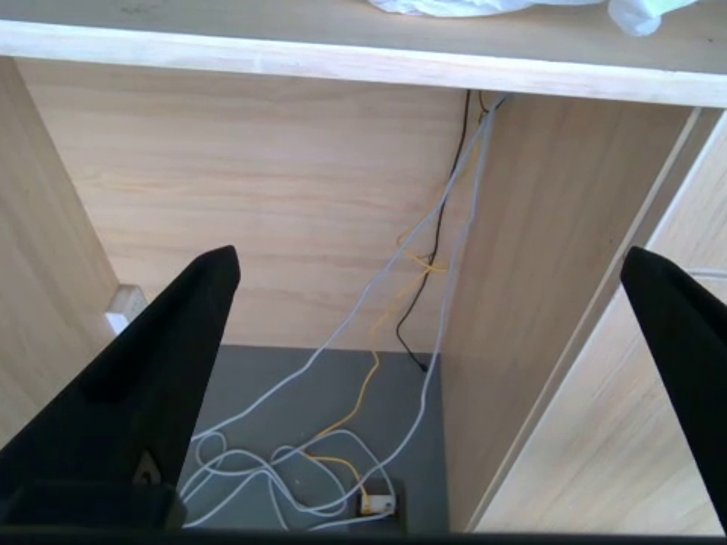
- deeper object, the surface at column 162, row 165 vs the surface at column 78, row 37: the surface at column 162, row 165
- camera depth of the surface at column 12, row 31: 25 cm
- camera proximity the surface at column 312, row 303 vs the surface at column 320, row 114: the surface at column 320, row 114
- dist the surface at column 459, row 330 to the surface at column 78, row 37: 91 cm
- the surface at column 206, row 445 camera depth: 120 cm
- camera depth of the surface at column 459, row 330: 106 cm
